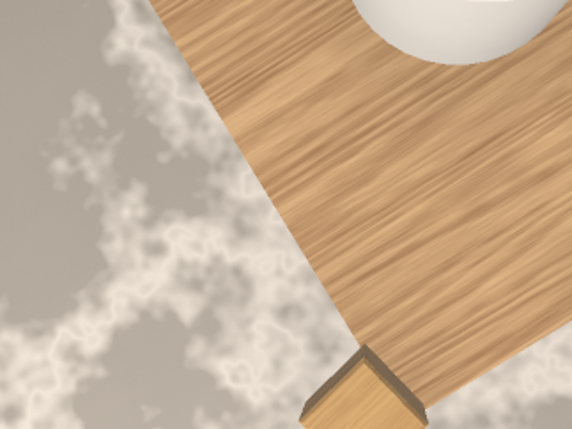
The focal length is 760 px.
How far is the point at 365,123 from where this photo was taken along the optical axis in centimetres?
28.3

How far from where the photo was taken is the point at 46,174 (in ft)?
0.979

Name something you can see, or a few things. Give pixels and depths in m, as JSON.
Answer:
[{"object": "cube", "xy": [363, 415], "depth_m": 0.252}]

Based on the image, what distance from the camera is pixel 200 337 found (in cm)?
29.1

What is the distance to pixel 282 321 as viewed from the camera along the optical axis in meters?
0.287

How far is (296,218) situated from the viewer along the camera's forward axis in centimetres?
28.6

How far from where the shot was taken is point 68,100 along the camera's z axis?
298 mm
